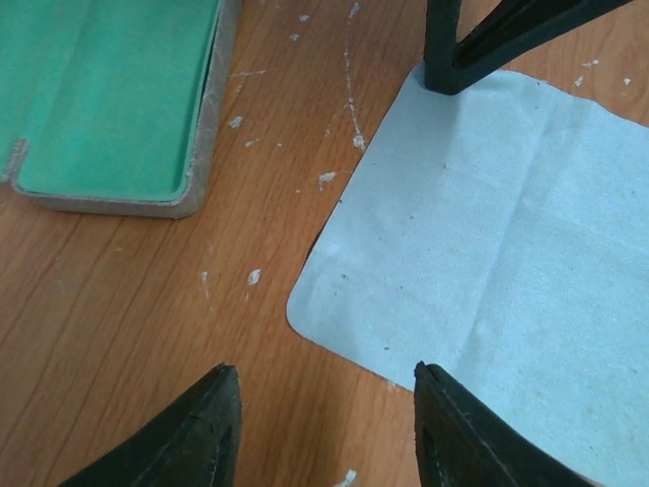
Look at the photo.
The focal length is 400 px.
Where in the image can you see the cloth?
(487, 254)
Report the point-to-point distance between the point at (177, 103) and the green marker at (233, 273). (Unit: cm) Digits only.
not in frame
